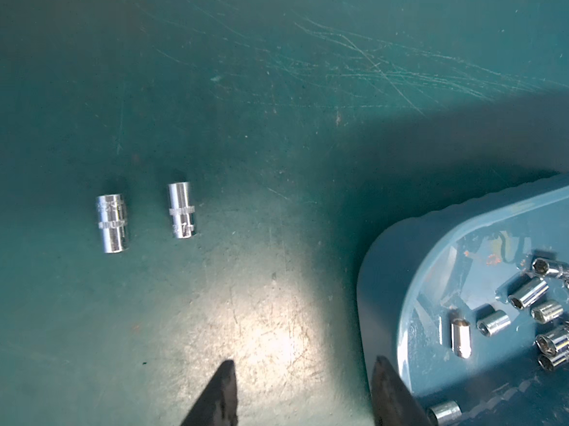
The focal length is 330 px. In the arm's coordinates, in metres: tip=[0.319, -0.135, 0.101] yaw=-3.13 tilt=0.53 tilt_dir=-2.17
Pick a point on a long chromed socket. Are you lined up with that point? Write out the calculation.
Long chromed socket: at (111, 205)
Where the gripper would land: (257, 259)
Gap right in the image ≈ -0.067 m
Gap up in the image ≈ 0.032 m
Image right, in the arm's axes = (cos(yaw), sin(yaw)) = (cos(-3.13), sin(-3.13)) = (-1.000, -0.012)
Image up, in the arm's axes = (-sin(yaw), cos(yaw)) = (0.012, -1.000)
Move = gap right · image right + gap up · image up = -0.067 · (-1.000, -0.012) + 0.032 · (0.012, -1.000) = (0.067, -0.031) m
Goal = tip + move = (0.319, -0.135) + (0.067, -0.031) = (0.386, -0.166) m
Distance to move = √(0.067² + (-0.031)²) = 0.074 m
Lined up (within 0.02 m)? 0.074 ≥ 0.02, so no
